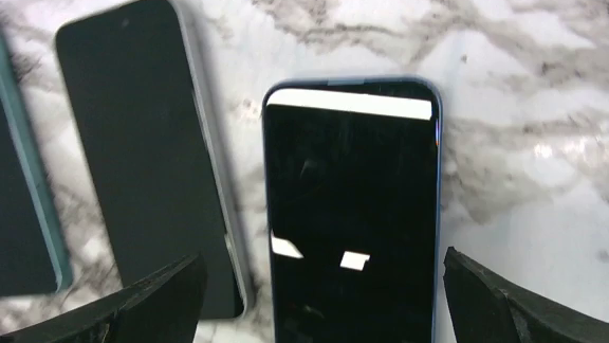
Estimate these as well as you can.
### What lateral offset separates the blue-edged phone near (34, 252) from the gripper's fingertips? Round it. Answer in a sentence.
Measured sideways from the fingers, the position of the blue-edged phone near (34, 252) is 16 cm left.

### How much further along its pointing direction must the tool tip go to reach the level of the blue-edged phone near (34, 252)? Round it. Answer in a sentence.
Counting only the direction the gripper points, the blue-edged phone near (34, 252) is ahead of the jaw tips by 4 cm.

